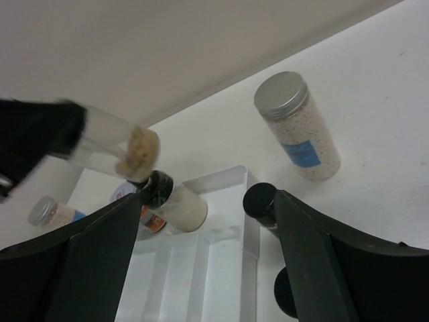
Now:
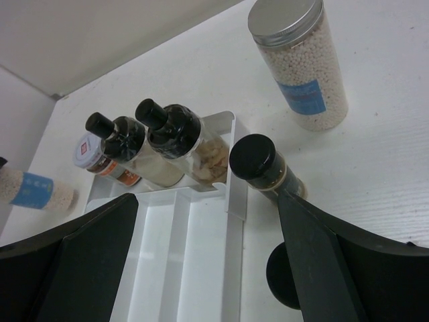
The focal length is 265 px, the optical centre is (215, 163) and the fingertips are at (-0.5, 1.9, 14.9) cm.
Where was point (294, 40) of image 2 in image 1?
[288, 112]
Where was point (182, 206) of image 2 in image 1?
[203, 248]
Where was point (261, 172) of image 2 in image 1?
[268, 211]
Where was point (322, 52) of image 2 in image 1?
[311, 120]
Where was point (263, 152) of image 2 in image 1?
[269, 196]
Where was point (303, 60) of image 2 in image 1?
[297, 126]
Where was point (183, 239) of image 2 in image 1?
[203, 277]
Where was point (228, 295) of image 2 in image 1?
out of view
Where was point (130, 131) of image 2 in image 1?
[161, 182]
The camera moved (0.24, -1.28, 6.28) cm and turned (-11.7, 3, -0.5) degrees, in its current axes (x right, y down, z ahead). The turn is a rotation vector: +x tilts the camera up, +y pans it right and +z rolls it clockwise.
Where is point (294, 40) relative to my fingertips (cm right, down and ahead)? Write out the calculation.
In image 1: (288, 112)
Lens distortion: small
With the camera's turn undone = (288, 112) rotated by (11.7, -3, 0.5) degrees = (278, 54)
Disparity in x = 278 − 294 = -16 px
Pixels from centre = 278 − 215 = 63 px
Depth = (focal length × move right − pixels from centre × move ahead) ÷ disparity = (265 × 0.24 − 63 × 6.28) ÷ (-16) = (63.6 − 395.64) ÷ (-16) = -332.04 ÷ (-16) = 20.8 cm
Right of the camera ≈ 6.3 cm
Down from the camera ≈ -9.8 cm
From the fingertips = (right, down, depth) − fingertips = (6.3, -9.8, 20.8) − (-0.5, 1.9, 14.9) = (6.8, -11.7, 5.9) cm
Between the fingers? no
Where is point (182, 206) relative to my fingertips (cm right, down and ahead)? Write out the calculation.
In image 1: (203, 248)
Lens distortion: small
With the camera's turn undone = (203, 248) rotated by (11.7, -3, 0.5) degrees = (189, 191)
Disparity in y = 191 − 206 = -15 px
Pixels from centre = 191 − 163 = 28 px
Depth = (focal length × move down − pixels from centre × move ahead) ÷ disparity = (265 × (-1.28) − 28 × 6.28) ÷ (-15) = (-339.2 − 175.84) ÷ (-15) = -515.04 ÷ (-15) = 34.3 cm
Right of the camera = (x − centre x) × depth ÷ focal length = (182 − 215) × 34.3 ÷ 265 = -4.3 cm
Down from the camera = (y − centre y) × depth ÷ focal length = (206 − 163) × 34.3 ÷ 265 = 5.6 cm
From the fingertips = (right, down, depth) − fingertips = (-4.3, 5.6, 34.3) − (-0.5, 1.9, 14.9) = (-3.8, 3.7, 19.4) cm
Between the fingers? no
